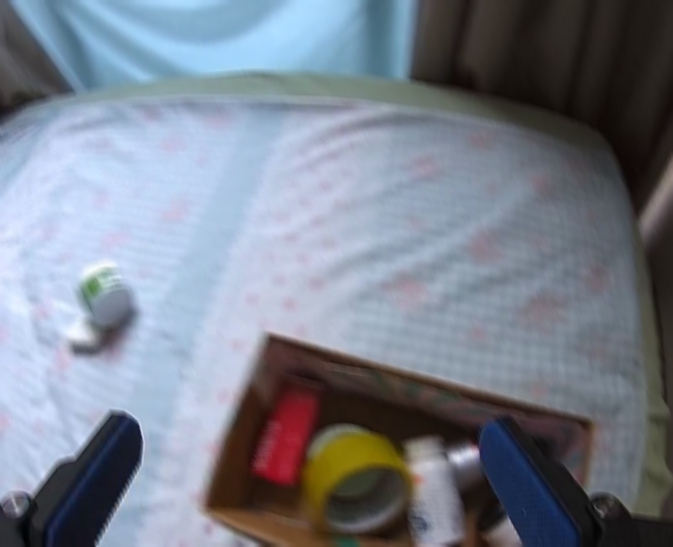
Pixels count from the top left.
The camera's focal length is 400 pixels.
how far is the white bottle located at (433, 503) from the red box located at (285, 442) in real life Approximately 15.1 cm.
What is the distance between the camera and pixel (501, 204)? Approximately 52.2 cm.
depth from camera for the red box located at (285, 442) Approximately 35.4 cm.
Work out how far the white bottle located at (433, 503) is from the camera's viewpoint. Approximately 31.1 cm.
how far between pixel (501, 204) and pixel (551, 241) Approximately 8.7 cm.
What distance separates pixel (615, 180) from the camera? Approximately 53.3 cm.
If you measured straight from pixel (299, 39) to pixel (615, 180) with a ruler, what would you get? Approximately 76.1 cm.
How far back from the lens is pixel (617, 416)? Approximately 36.2 cm.
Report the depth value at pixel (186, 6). Approximately 80.0 cm.
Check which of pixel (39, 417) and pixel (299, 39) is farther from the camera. Pixel (299, 39).
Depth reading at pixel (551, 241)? Approximately 48.8 cm.
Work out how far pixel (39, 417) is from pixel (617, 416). Approximately 74.1 cm.
